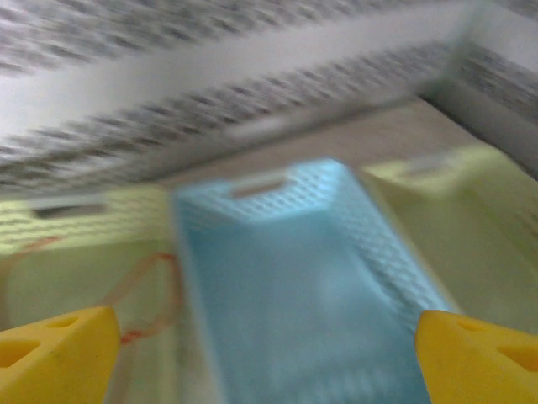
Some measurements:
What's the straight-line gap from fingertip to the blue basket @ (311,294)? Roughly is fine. ~29 centimetres
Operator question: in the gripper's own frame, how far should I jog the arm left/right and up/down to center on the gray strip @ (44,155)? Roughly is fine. Left: 26 centimetres, down: 5 centimetres
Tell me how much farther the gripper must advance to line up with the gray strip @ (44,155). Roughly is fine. ~30 centimetres
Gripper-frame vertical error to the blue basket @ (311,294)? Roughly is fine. Down: 18 centimetres
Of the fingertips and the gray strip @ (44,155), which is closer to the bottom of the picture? The fingertips
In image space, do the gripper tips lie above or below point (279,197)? Below
